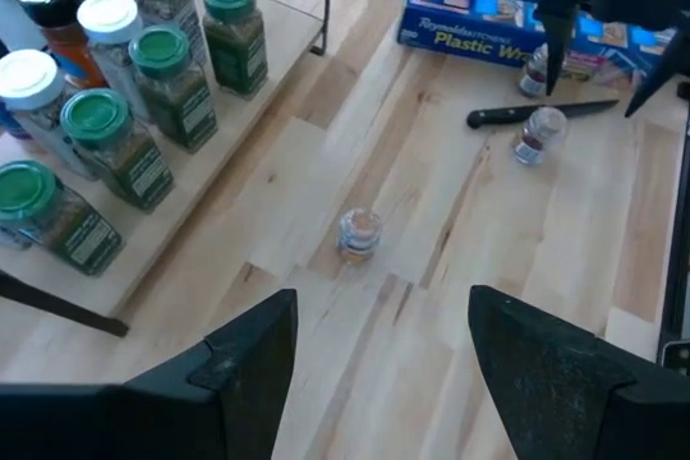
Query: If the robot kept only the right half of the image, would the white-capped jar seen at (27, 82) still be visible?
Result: no
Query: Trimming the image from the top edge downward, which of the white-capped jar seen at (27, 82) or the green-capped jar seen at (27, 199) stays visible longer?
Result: the green-capped jar
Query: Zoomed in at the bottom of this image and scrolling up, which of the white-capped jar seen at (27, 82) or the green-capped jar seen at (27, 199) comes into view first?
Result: the green-capped jar
